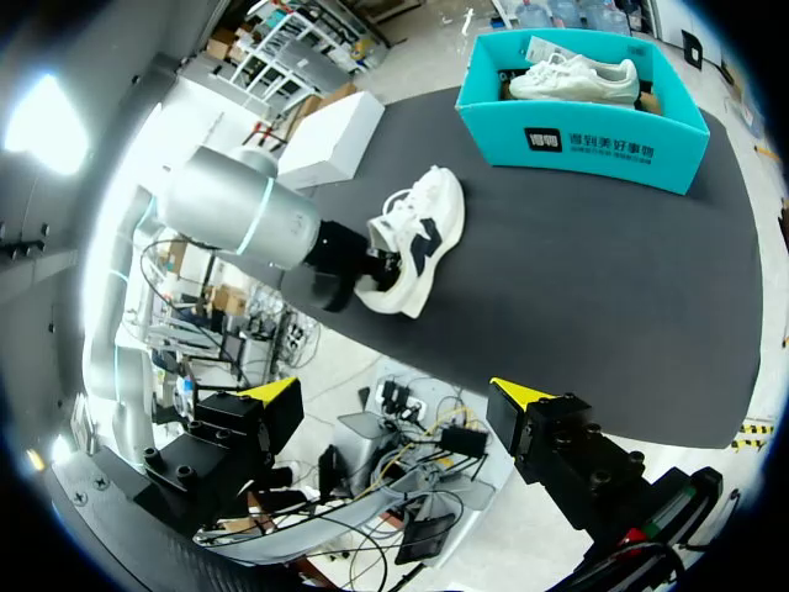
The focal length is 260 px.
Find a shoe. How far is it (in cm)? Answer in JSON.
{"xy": [417, 227], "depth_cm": 41.5}
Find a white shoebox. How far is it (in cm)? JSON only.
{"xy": [327, 147], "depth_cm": 63.0}
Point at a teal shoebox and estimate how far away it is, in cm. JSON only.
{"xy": [562, 142], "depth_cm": 29.1}
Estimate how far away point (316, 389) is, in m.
1.681
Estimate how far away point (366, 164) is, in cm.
66.3
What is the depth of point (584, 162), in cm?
30.3
